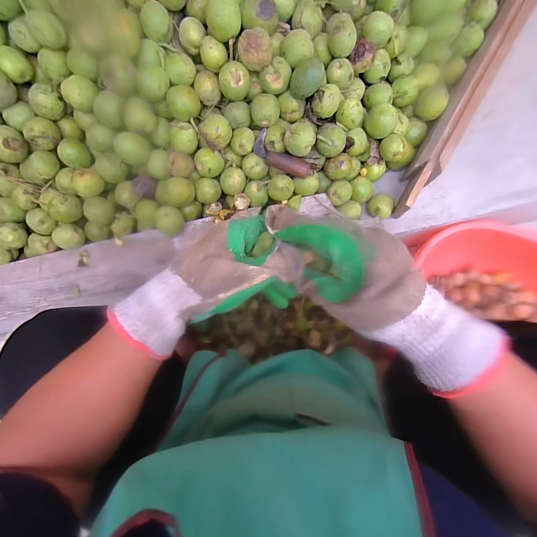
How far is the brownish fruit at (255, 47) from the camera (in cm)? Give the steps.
Edge pixels: (255, 27), (255, 72)
Real size ≈ 6.4 cm
Size in pixels = 72 − 27 = 45 px
Focal length ≈ 290 px
Distance from the camera = focal length × real size ÷ size in pixels = 290 × 6.4 ÷ 45 = 41.2 cm
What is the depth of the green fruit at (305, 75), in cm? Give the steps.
Edge pixels: (307, 58), (307, 98)
Real size ≈ 5.9 cm
Size in pixels = 98 − 58 = 40 px
Distance from the camera = focal length × real size ÷ size in pixels = 290 × 5.9 ÷ 40 = 42.8 cm
